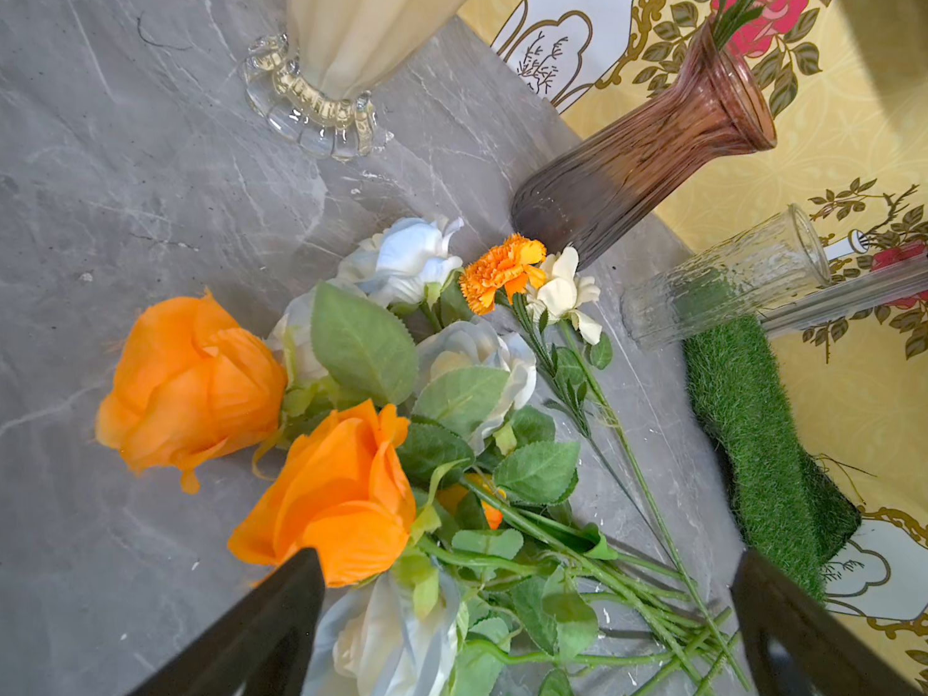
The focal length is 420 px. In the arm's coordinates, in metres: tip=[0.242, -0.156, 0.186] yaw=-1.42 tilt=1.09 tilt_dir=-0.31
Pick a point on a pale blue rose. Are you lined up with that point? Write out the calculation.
Pale blue rose: at (385, 648)
Where the gripper would land if lowered straight down: (377, 565)
Gap right in the image ≈ 0.017 m
Gap up in the image ≈ -0.027 m
Image right, in the arm's axes = (cos(yaw), sin(yaw)) = (cos(-1.42), sin(-1.42)) = (0.150, -0.989)
Image up, in the arm's axes = (-sin(yaw), cos(yaw)) = (0.989, 0.150)
Move = gap right · image right + gap up · image up = 0.017 · (0.150, -0.989) + (-0.027) · (0.989, 0.150) = (-0.024, -0.021) m
New position = tip + move = (0.242, -0.156) + (-0.024, -0.021) = (0.218, -0.177) m
Distance to move = √((-0.024)² + (-0.021)²) = 0.032 m
Lined up (within 0.02 m)? 0.032 ≥ 0.02, so no
